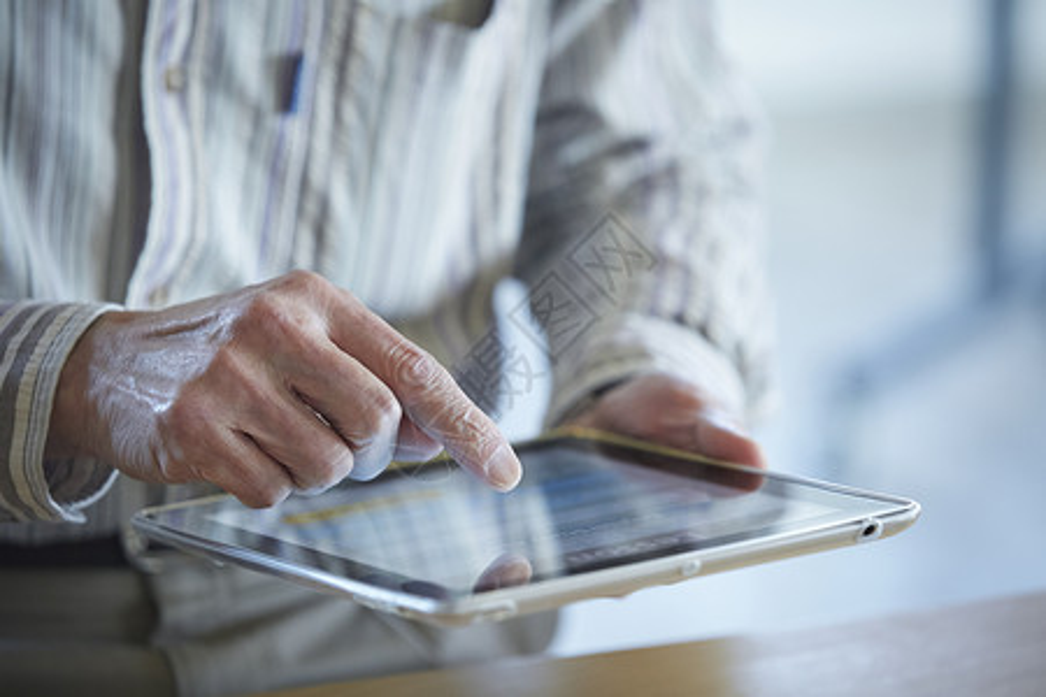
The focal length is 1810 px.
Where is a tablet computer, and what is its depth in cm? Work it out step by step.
Location: (531, 528)
Edges: (147, 535), (914, 507)
Size in the image = √((914 − 147)² + (535 − 507)²) = 768 px
Actual size ≈ 27.9 cm
Distance from the camera = focal length × actual size ÷ size in the image = 1810 × 27.9 ÷ 768 = 65.8 cm
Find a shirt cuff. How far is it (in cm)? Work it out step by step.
Location: (642, 358)
Edges: (554, 370), (731, 363)
Size in the image = √((731 − 554)² + (370 − 363)²) = 177 px
Actual size ≈ 8.4 cm
Distance from the camera = focal length × actual size ÷ size in the image = 1810 × 8.4 ÷ 177 = 85.9 cm
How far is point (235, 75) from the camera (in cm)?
84.6
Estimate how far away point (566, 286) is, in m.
0.796
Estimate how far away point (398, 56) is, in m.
0.906
